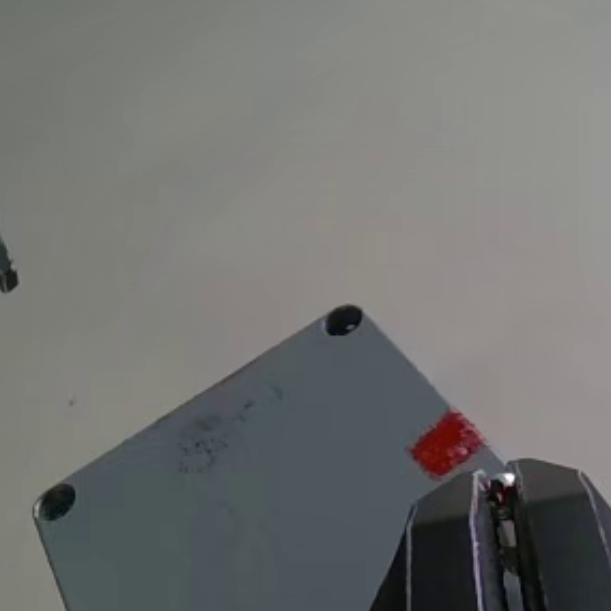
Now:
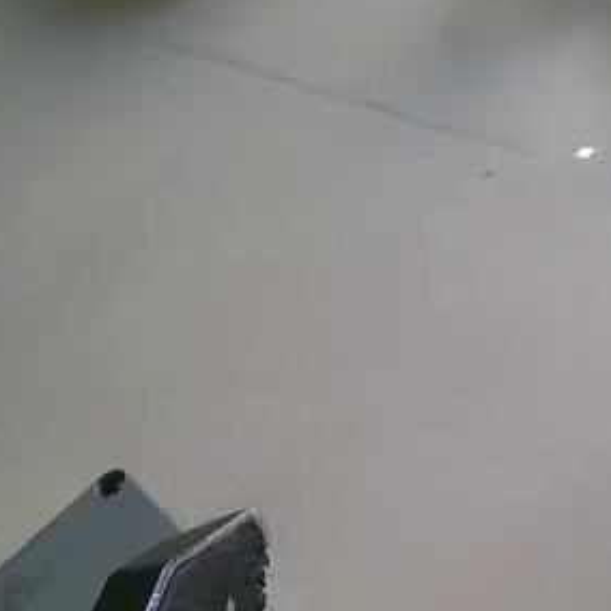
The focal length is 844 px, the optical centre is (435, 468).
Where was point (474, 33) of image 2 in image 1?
out of view
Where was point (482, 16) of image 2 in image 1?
out of view
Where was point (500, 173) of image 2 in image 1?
out of view
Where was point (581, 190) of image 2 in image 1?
out of view
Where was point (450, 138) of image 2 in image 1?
out of view
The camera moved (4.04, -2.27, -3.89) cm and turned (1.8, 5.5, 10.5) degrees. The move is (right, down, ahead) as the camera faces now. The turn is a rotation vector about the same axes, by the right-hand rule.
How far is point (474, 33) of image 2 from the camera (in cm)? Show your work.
In image 1: out of view, so can't triangulate
Depth by eye ≈ 37.6 cm
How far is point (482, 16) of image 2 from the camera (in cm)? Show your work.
In image 1: out of view, so can't triangulate
Depth by eye ≈ 38.2 cm
